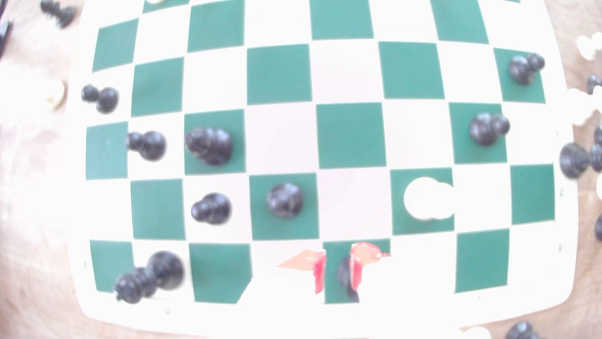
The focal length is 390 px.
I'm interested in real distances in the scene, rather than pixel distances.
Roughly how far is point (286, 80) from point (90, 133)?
12.8 centimetres

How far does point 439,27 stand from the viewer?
0.197 meters

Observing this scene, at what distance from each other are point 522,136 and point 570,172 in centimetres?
4.3

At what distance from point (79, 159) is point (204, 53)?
0.347ft

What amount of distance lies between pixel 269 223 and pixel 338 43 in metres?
0.103

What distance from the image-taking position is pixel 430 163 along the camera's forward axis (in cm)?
19.7

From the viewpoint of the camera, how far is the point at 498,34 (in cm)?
19.6

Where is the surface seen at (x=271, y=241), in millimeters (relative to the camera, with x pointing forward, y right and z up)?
(200, -23, -33)

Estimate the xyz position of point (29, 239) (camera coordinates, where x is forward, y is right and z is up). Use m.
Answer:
(0.206, -0.217, -0.047)

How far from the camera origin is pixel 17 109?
8.05 inches

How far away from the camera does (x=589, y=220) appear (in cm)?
19.4

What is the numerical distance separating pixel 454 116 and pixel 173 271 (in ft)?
0.577

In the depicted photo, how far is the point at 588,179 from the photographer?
19.4cm

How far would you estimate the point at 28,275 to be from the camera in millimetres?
207

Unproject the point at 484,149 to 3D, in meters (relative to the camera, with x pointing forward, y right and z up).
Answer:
(0.197, 0.093, 0.016)

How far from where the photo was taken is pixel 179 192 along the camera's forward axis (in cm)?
20.1

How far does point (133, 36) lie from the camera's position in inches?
7.97

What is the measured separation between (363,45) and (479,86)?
7.0 cm
